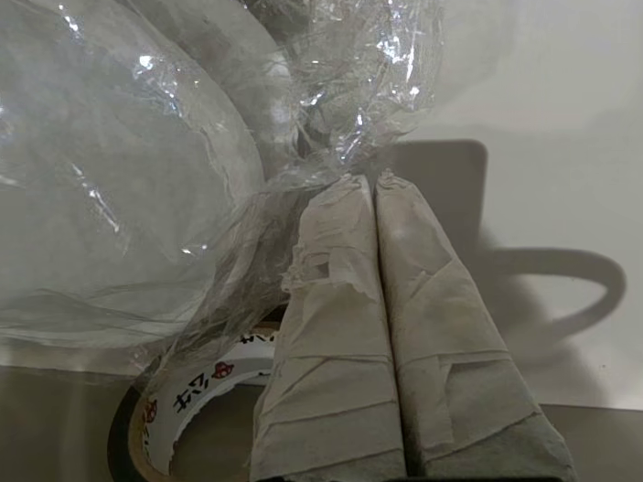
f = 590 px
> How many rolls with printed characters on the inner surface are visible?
There is one roll with printed characters on its inner surface.
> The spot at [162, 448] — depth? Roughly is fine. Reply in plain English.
The distance from the camera to the spot at [162, 448] is 7 inches.
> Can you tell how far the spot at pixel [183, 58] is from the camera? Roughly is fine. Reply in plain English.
From the lens, the spot at pixel [183, 58] is about 6 inches away.
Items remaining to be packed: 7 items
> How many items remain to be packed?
There are 7 items remaining to be packed.
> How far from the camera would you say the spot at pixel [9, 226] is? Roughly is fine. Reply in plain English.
The range from the camera to the spot at pixel [9, 226] is 6 inches.
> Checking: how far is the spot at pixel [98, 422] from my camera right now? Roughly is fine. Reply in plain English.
In this image, the depth of the spot at pixel [98, 422] is roughly 8 inches.
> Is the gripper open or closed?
The gripper appears to be closed or nearly closed, as its two fingers are right beside each other.
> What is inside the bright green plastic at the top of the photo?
The plastic at the top of the photo is clear rather than bright green, and its contents cannot be identified with certainty.
